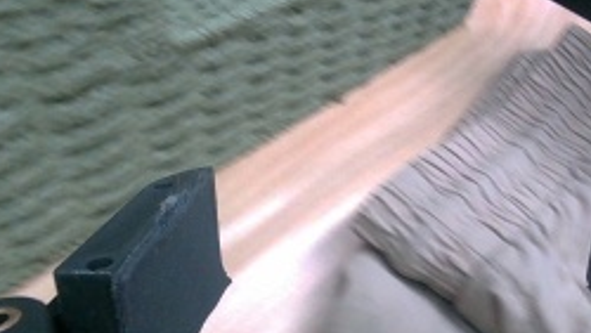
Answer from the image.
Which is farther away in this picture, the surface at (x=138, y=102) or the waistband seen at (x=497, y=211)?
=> waistband seen at (x=497, y=211)
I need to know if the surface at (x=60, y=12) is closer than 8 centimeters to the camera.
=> no
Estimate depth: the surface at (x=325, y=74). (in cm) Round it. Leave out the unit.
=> 26
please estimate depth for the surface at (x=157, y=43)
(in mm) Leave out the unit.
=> 178
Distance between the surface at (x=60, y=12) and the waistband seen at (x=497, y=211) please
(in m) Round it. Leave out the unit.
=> 0.19
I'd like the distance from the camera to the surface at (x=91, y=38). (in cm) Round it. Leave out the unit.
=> 16
